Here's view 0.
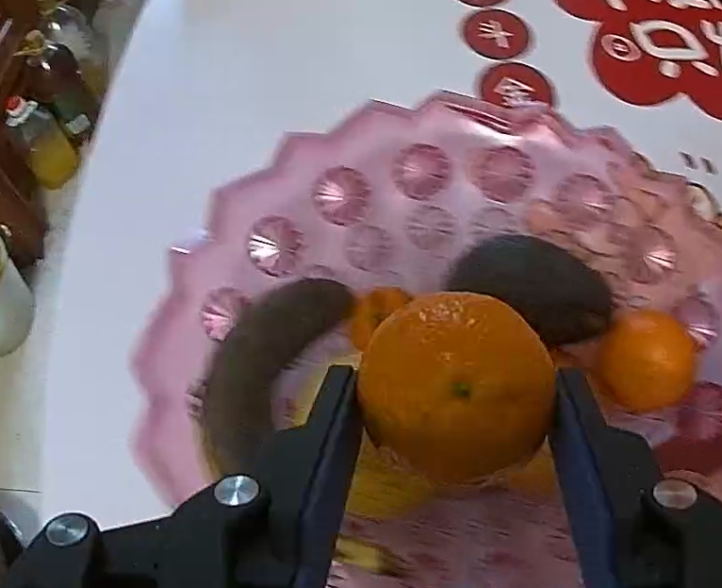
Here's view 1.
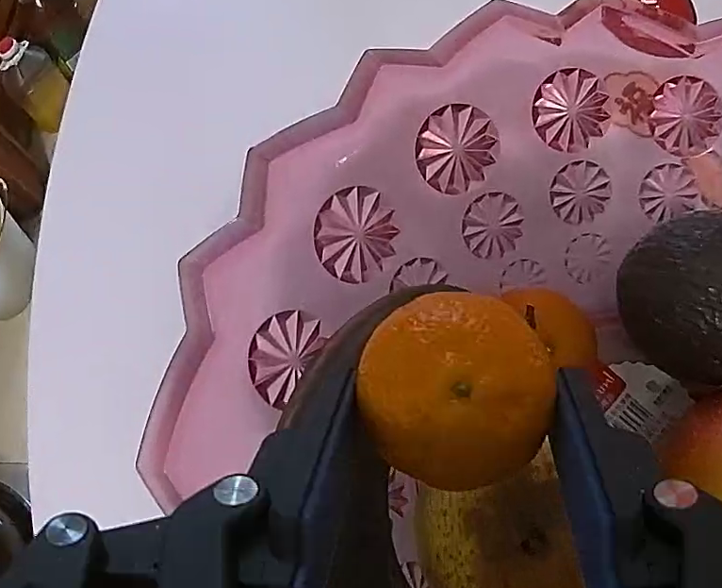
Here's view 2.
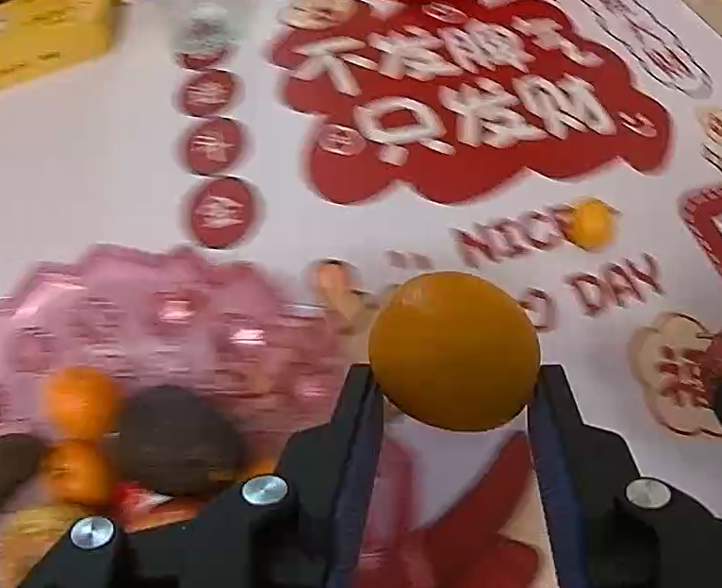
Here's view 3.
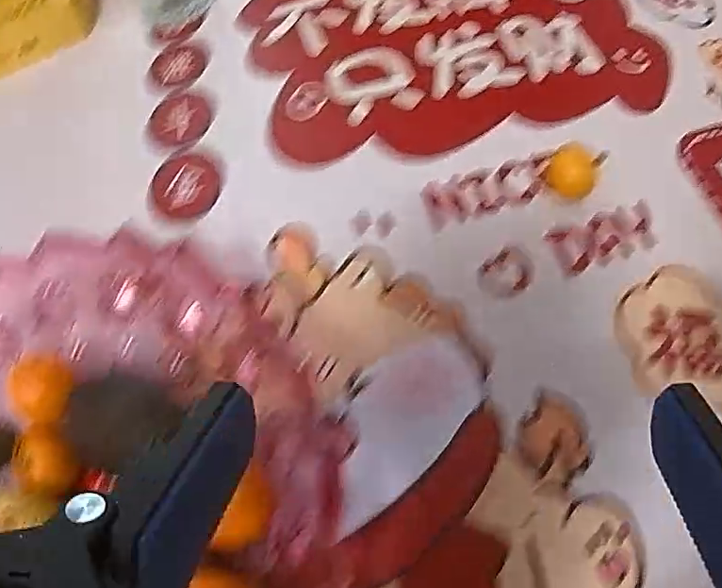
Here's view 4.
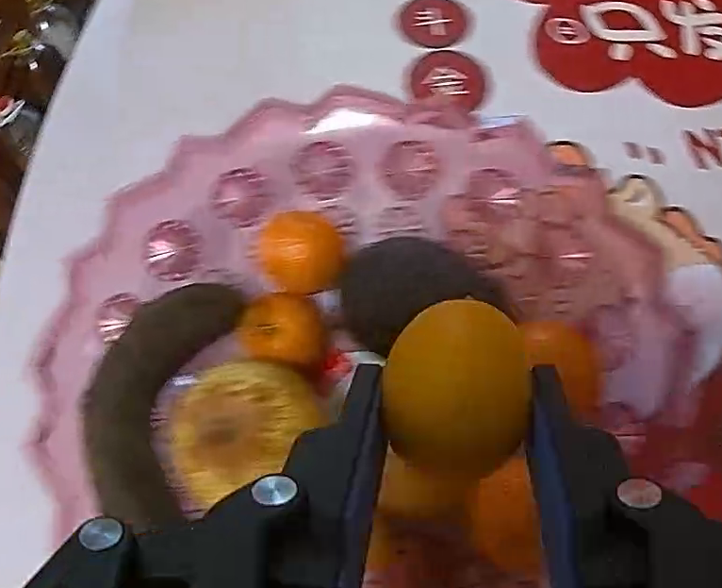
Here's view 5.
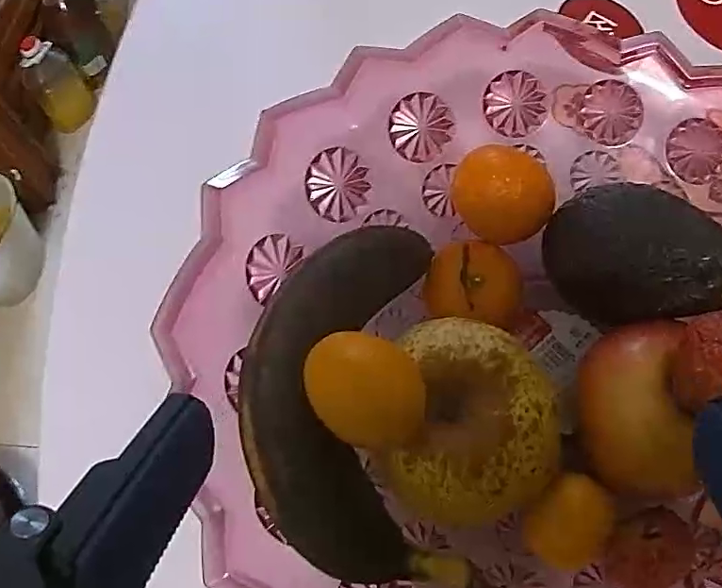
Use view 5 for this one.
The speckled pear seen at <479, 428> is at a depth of 16.7 cm.
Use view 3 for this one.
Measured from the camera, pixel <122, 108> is 42.7 cm away.
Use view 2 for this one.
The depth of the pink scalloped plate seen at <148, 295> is 29.7 cm.
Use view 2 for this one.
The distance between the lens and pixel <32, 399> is 28.7 cm.
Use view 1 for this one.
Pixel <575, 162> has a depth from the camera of 18.7 cm.
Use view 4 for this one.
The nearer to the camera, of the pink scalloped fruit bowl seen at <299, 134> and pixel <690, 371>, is pixel <690, 371>.
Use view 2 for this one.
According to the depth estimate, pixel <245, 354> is 29.2 cm from the camera.
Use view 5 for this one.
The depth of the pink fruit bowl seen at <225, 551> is 15.9 cm.
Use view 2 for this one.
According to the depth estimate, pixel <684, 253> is 36.9 cm from the camera.
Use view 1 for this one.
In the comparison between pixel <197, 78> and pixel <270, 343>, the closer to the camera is pixel <270, 343>.
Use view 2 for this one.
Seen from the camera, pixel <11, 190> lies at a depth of 40.9 cm.
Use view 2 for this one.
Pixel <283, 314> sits 27.7 cm from the camera.
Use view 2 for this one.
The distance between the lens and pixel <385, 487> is 23.5 cm.
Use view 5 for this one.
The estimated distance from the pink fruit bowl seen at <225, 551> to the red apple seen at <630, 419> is 13.0 cm.
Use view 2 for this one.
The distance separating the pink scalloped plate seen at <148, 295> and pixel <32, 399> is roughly 9.4 cm.
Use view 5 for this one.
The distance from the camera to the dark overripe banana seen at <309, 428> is 16.8 cm.
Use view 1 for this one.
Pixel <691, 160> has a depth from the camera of 17.8 cm.
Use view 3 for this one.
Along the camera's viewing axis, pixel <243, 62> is 43.3 cm out.
